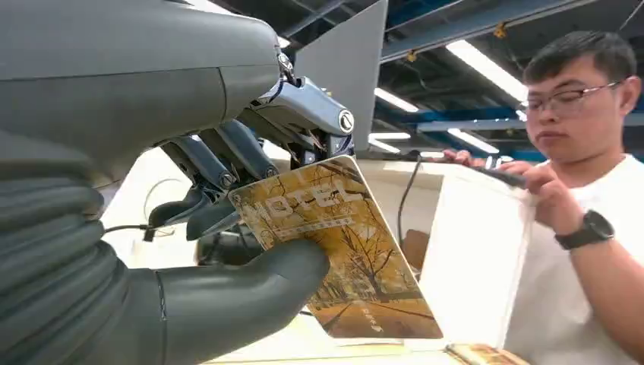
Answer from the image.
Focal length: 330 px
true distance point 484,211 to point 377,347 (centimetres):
25.3
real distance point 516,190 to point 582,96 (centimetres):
27.6
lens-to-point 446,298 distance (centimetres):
47.9
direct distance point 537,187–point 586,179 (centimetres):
22.7
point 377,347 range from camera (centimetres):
42.8
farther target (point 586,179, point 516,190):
point 586,179
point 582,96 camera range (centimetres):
62.4
